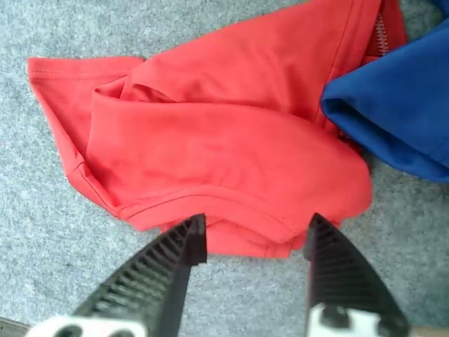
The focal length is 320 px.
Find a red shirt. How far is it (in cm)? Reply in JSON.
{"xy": [231, 140], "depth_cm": 21.8}
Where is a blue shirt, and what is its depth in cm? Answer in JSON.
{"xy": [400, 97], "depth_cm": 17.5}
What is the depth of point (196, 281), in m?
0.274
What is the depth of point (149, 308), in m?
0.081
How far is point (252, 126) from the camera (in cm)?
21.4
